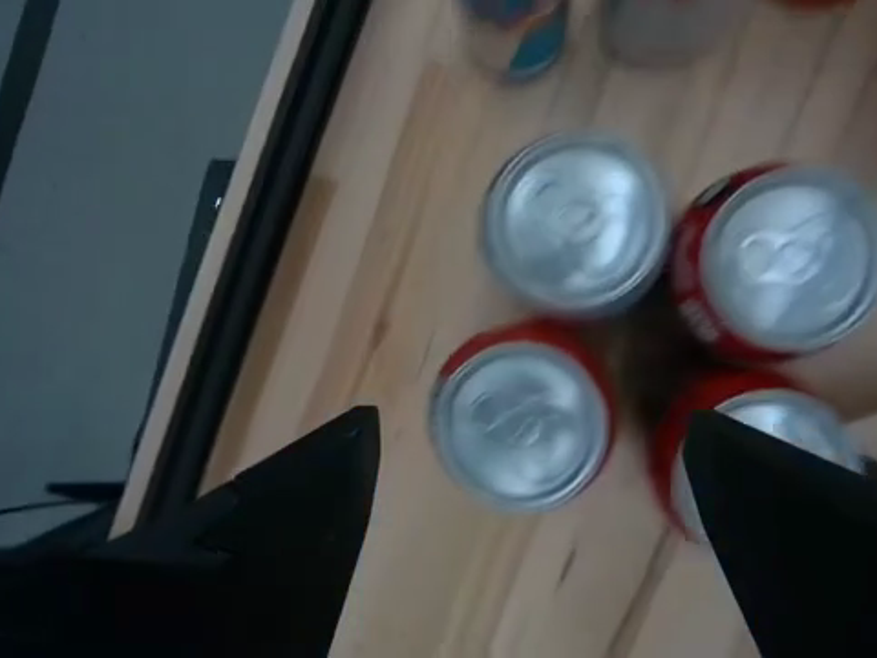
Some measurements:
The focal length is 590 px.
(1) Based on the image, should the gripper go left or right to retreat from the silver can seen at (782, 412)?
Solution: Left
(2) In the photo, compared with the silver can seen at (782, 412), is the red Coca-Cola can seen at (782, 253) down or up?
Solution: Up
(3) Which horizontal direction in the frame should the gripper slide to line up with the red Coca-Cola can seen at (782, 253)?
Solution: Right
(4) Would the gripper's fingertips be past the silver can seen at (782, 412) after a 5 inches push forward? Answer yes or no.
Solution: Yes
